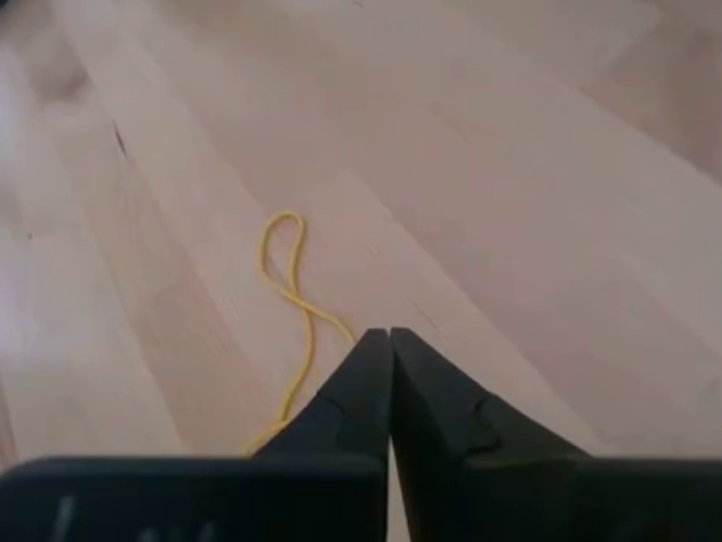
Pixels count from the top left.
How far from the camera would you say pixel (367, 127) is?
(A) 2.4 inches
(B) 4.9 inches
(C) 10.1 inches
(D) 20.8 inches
C
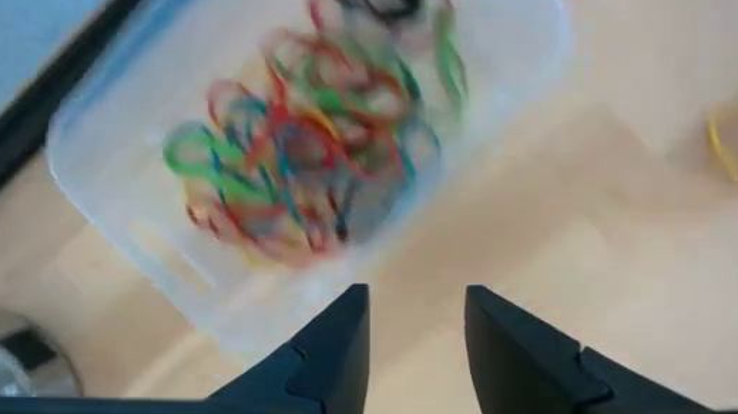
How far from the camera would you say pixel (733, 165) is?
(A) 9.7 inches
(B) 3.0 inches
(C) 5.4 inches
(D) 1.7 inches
A
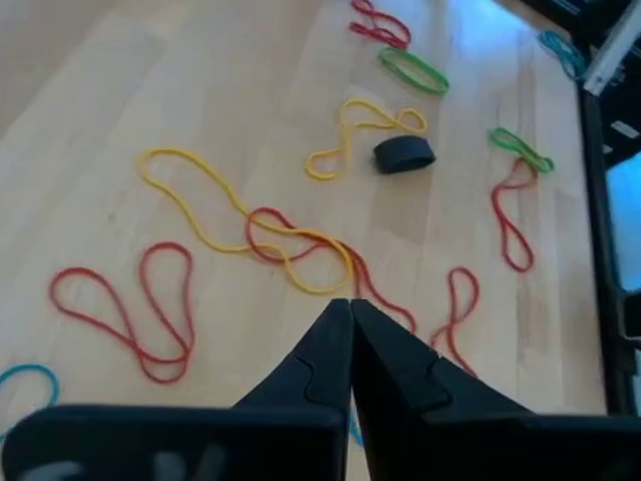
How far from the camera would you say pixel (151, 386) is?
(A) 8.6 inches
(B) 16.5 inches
A
